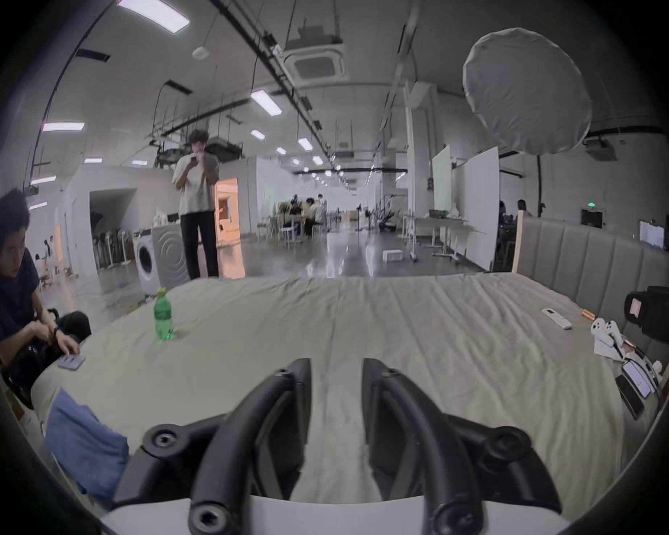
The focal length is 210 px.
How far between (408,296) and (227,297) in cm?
74.3

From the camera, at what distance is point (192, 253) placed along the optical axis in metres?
1.904

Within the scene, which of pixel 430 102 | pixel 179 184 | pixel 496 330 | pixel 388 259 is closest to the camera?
pixel 496 330

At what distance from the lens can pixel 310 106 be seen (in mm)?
5734

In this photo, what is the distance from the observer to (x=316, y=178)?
7093 millimetres

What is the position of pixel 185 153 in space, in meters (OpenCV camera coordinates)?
(-5.181, -3.971, 5.209)

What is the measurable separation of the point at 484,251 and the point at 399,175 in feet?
16.816

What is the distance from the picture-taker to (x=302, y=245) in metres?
5.105

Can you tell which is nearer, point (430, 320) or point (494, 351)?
point (494, 351)

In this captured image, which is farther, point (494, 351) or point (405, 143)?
point (405, 143)

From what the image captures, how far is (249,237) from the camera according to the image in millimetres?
6815

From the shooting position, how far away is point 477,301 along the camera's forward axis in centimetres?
65.8

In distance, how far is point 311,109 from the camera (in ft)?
19.231

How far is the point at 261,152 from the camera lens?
6905 mm

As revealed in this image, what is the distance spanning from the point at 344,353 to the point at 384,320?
193mm

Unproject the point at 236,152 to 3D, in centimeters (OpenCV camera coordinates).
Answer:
(-347.2, -411.9, 607.6)

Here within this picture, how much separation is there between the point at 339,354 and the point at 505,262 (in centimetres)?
404.3

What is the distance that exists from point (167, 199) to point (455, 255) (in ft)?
27.887

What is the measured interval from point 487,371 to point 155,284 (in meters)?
2.879

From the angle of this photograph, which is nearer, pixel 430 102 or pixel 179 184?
pixel 179 184

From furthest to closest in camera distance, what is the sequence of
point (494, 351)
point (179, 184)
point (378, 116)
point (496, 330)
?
1. point (378, 116)
2. point (179, 184)
3. point (496, 330)
4. point (494, 351)

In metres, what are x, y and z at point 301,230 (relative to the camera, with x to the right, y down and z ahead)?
(-0.868, -0.976, 5.391)

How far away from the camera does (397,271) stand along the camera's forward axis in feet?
9.289
